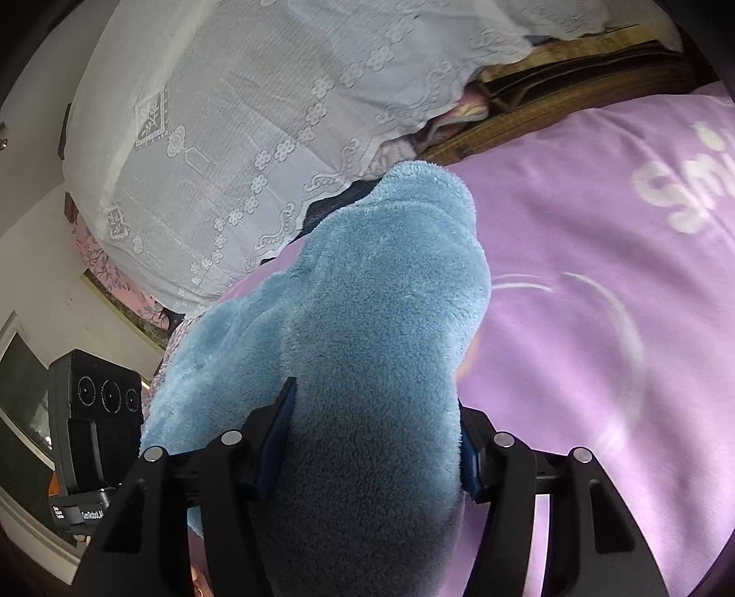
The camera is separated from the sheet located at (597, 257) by 12.7 centimeters.
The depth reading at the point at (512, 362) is 13.4 centimeters.
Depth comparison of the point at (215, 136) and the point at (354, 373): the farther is the point at (215, 136).
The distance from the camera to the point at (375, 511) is 6.9 centimeters.
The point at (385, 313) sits 10.4 centimeters from the camera.
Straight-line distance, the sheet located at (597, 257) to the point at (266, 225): 67.9 centimeters.
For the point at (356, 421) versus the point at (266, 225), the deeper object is the point at (266, 225).
